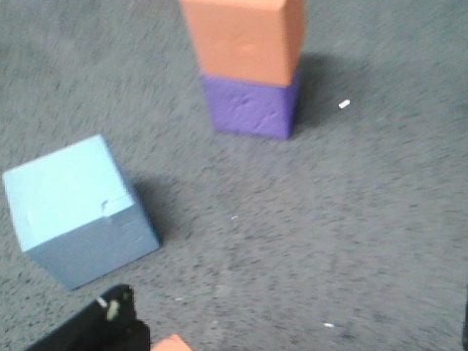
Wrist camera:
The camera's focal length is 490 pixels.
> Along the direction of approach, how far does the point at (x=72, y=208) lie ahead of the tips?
15.8 centimeters
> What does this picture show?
It shows a few colored blocks on a speckled dark grey surface, with part of a black gripper at the bottom edge.
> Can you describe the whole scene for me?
Several colored blocks sit on a dark grey, speckled surface. A light blue block is on the left, and an orange block is stacked on a purple one near the top. At the bottom left, part of a black gripper is visible beside the corner of another orange object.
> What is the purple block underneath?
The purple block is under an orange block.
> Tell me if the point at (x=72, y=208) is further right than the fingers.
no
